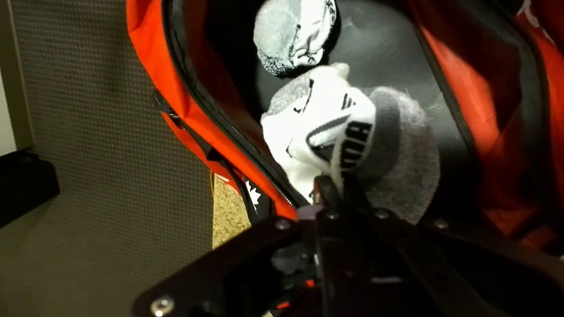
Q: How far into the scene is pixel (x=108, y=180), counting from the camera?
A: around 179.5cm
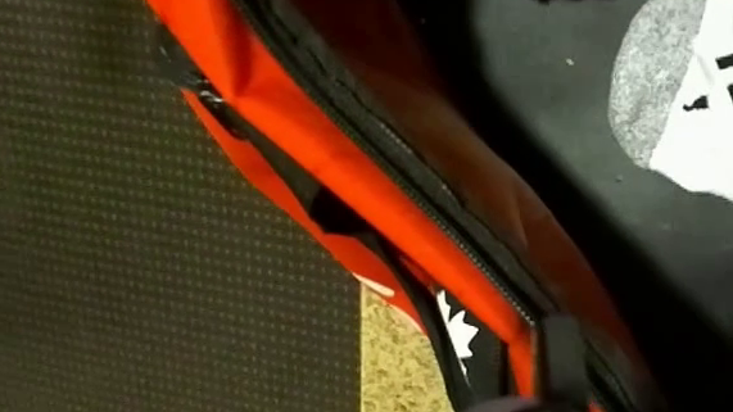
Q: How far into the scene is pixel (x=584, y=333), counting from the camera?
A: around 26.5cm
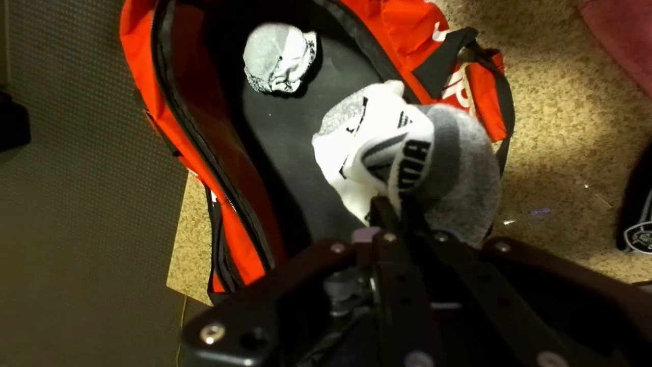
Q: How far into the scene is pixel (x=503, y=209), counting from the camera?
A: around 51.1cm
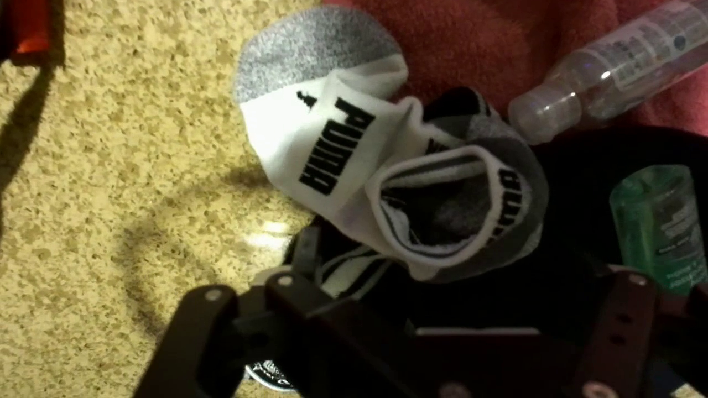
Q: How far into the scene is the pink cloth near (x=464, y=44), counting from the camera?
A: around 19.7cm
